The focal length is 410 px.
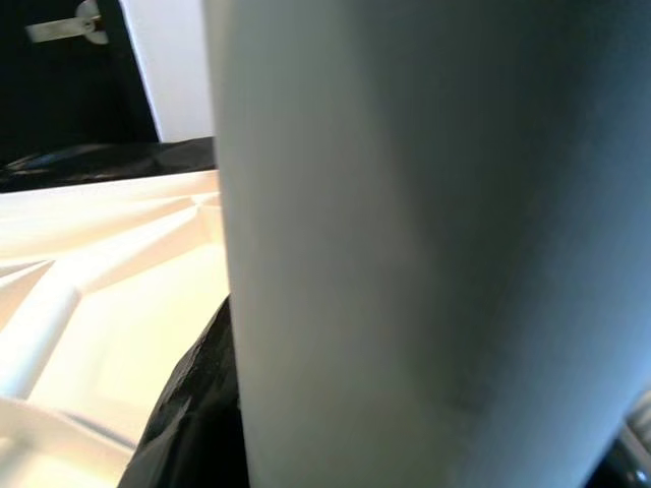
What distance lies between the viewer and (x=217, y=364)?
67 millimetres

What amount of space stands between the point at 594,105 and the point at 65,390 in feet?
0.82

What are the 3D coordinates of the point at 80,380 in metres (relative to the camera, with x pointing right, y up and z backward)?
(-0.128, -0.074, -0.217)

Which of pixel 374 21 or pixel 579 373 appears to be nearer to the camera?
pixel 579 373

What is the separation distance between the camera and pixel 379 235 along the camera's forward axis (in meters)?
0.05

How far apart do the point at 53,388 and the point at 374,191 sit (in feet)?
0.76

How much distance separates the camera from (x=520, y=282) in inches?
1.85

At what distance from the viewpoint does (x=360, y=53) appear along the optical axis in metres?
0.08

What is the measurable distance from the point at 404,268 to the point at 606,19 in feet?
0.11

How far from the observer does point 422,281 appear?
49mm

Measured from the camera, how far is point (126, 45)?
0.56 meters

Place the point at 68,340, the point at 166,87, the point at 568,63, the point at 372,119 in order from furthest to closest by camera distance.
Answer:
the point at 166,87 > the point at 68,340 > the point at 372,119 > the point at 568,63

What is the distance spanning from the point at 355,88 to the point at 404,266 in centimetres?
5.0

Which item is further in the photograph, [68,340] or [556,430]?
[68,340]

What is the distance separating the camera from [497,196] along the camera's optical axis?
0.146 feet

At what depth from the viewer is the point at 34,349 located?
235mm

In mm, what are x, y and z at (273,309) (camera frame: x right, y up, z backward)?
(-8, -10, -62)

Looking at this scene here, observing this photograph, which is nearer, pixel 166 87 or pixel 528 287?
pixel 528 287

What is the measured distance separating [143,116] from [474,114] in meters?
0.64

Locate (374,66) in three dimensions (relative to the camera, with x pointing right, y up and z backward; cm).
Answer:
(1.0, 3.4, -8.0)

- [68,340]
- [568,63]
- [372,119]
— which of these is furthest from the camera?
[68,340]

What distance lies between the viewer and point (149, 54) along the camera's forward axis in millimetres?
561
